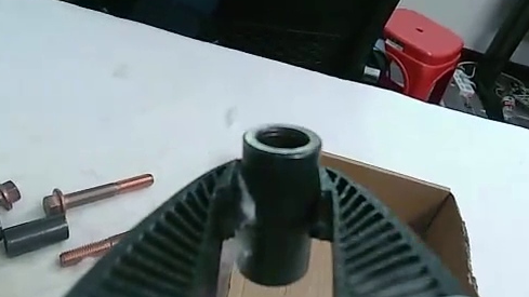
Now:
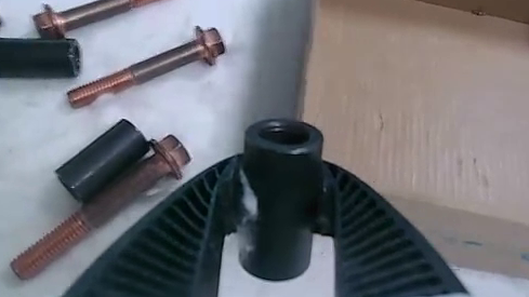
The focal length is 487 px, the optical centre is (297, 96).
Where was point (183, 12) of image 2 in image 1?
[152, 200]
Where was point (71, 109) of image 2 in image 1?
[61, 268]
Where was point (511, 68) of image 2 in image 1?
hidden
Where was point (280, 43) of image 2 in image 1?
hidden
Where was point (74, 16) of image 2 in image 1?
[74, 198]
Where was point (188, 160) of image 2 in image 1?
out of view
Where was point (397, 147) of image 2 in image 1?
out of view
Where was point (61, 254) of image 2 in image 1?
out of view
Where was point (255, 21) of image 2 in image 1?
hidden
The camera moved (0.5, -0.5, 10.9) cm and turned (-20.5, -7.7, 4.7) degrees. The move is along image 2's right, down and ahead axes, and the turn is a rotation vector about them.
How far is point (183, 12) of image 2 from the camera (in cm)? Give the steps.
Same point in image 1: (152, 200)
Lens distortion: small
With the camera's turn undone = (152, 200) rotated by (20.5, 7.7, -4.7) degrees = (225, 32)
Parallax in x = 225 - 183 = 42 px
Pixels from centre = 225 - 297 = -72 px
Depth = (focal length × move right - pixels from centre × move ahead) / parallax = (487 × 0.5 - (-72) × 10.9) / 42 = (243.5 - (-784.8)) / 42 = 1028.3 / 42 = 24.5 cm
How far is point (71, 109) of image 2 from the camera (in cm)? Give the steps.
Same point in image 1: (61, 268)
Lens distortion: small
With the camera's turn undone = (61, 268) rotated by (20.5, 7.7, -4.7) degrees = (155, 97)
Parallax in x = 155 - 71 = 84 px
Pixels from centre = 155 - 297 = -142 px
Depth = (focal length × move right - pixels from centre × move ahead) / parallax = (487 × 0.5 - (-142) × 10.9) / 84 = (243.5 - (-1547.8)) / 84 = 1791.3 / 84 = 21.3 cm
